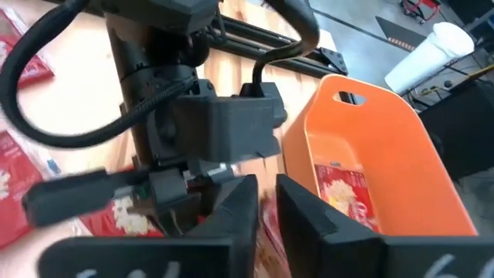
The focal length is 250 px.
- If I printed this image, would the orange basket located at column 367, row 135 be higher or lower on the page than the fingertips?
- The orange basket located at column 367, row 135 is higher in the image.
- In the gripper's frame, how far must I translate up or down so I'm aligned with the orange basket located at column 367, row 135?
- It's 0.083m down in the gripper's frame.
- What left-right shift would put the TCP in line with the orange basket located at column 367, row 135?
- Maybe 0.196m right.
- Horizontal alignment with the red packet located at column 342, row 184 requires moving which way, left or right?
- Right for the red packet located at column 342, row 184.
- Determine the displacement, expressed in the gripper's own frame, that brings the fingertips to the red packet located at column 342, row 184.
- Move 0.142m right, 0.147m down and 0.247m forward.
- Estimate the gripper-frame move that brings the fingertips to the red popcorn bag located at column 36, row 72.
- Roughly 0.249m left, 0.029m up and 0.194m forward.
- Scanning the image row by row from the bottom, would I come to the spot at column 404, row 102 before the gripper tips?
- No.
